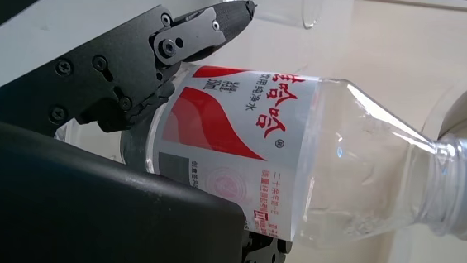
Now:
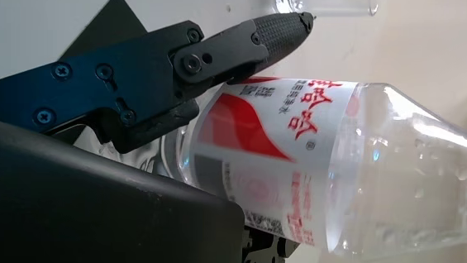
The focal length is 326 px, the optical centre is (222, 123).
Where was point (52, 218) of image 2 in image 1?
on the gripper
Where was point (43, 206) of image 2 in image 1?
on the gripper
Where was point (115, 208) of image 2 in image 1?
on the gripper
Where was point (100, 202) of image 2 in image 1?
on the gripper
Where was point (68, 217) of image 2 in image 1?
on the gripper
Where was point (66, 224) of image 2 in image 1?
on the gripper
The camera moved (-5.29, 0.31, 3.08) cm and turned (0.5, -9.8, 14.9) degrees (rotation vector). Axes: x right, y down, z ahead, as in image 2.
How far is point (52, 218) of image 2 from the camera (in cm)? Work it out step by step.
Same point in image 1: it moves with the camera, so can't triangulate
Estimated depth: about 5.1 cm
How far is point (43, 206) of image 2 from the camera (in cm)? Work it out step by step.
Same point in image 1: it moves with the camera, so can't triangulate
Estimated depth: about 5.0 cm
